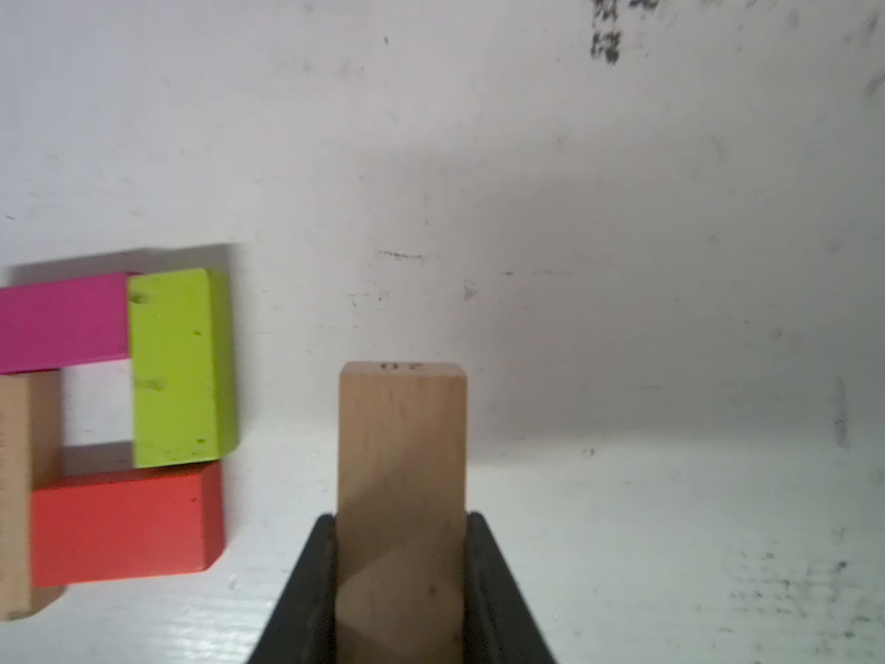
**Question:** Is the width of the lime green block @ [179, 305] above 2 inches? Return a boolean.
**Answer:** False

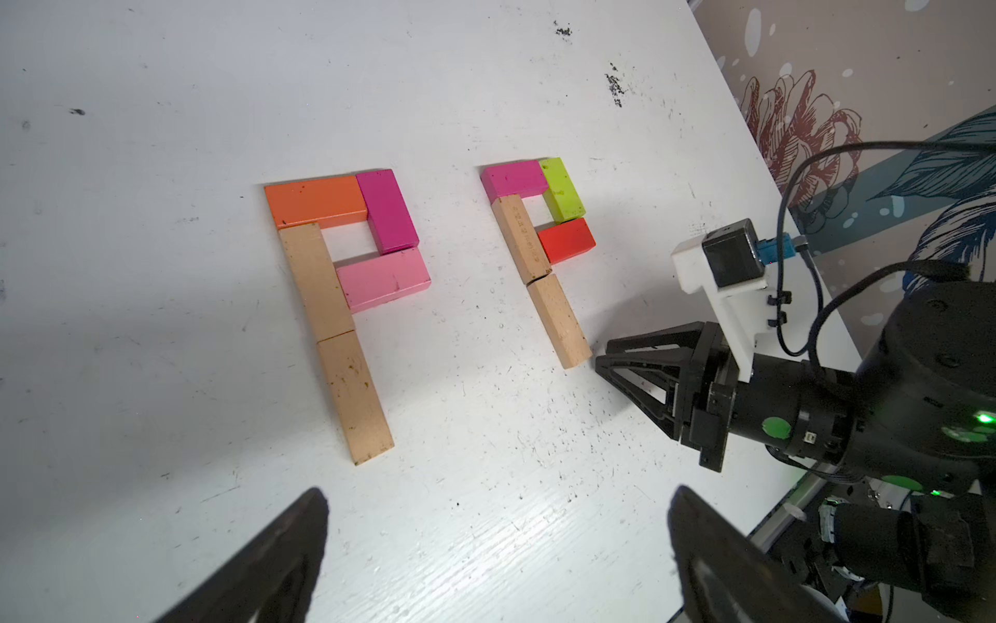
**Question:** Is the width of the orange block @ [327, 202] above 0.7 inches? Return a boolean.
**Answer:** True

